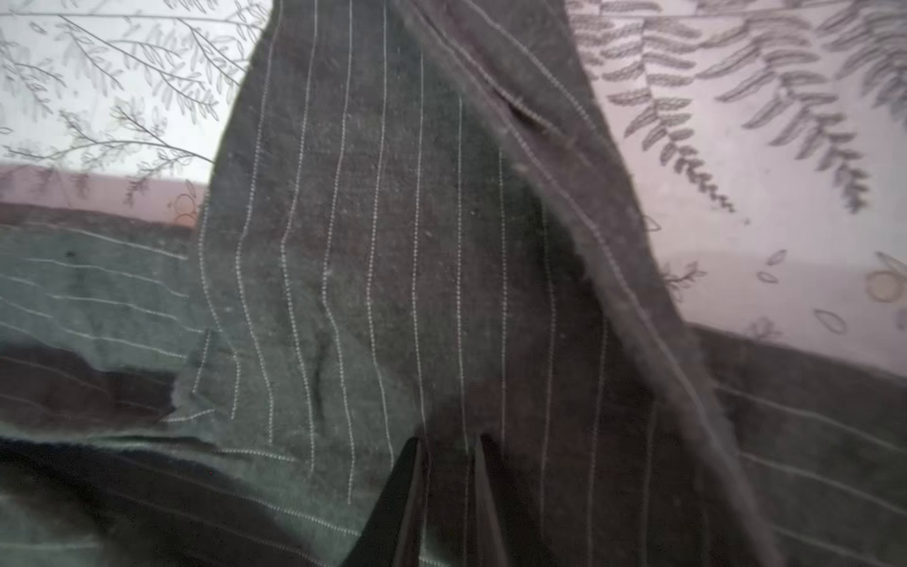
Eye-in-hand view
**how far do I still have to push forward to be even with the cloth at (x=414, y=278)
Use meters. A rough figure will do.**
0.02 m

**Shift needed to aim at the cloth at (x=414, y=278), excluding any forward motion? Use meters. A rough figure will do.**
left by 0.01 m and up by 0.05 m

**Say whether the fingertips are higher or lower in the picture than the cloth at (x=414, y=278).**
lower

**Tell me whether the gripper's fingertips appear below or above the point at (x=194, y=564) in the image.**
above

